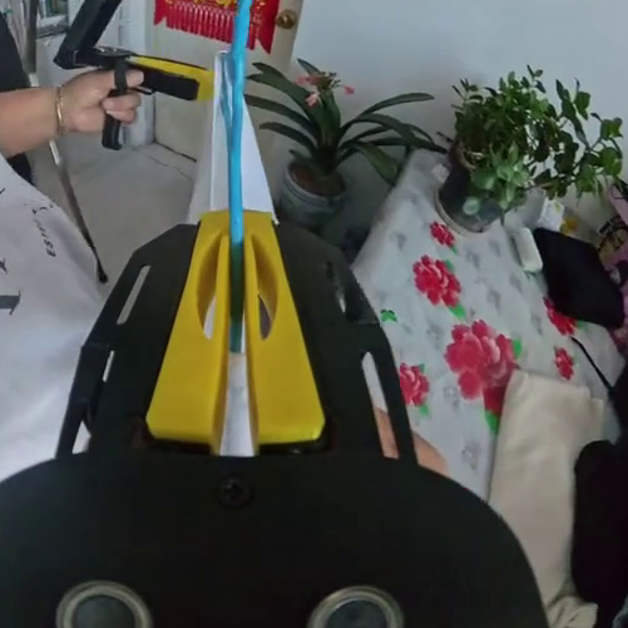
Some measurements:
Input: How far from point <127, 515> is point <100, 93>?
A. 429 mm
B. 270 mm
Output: A
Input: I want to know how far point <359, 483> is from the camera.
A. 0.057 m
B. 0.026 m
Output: A
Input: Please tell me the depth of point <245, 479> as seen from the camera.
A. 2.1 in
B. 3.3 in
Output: A
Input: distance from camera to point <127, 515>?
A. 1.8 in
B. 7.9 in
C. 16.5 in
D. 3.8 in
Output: A
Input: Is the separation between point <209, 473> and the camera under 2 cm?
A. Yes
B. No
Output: B
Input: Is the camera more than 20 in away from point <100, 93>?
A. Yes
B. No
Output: B
